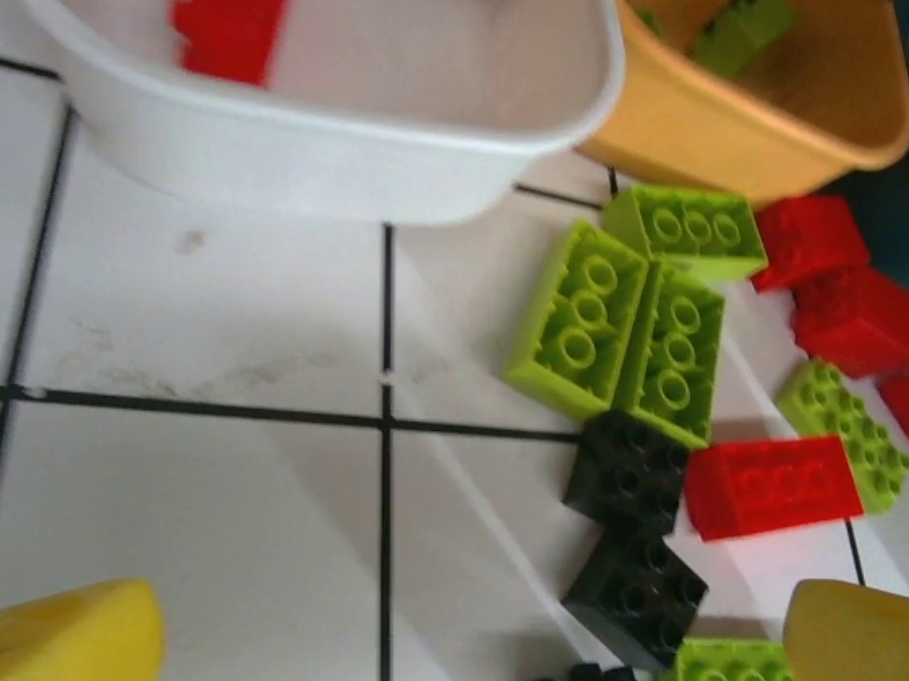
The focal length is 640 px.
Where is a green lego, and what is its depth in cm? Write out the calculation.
Location: (815, 404)
Endpoints: (795, 373), (896, 495)
Apparent size = sqrt((896 - 795)**2 + (495 - 373)**2) = 158 px
True size ~ 6.5 cm
Distance = focal length * true size / apparent size = 640 * 6.5 / 158 = 26.3 cm
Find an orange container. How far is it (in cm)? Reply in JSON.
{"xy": [819, 109], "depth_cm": 30.3}
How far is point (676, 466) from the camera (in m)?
0.210
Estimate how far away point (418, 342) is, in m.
0.212
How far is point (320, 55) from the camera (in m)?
0.228
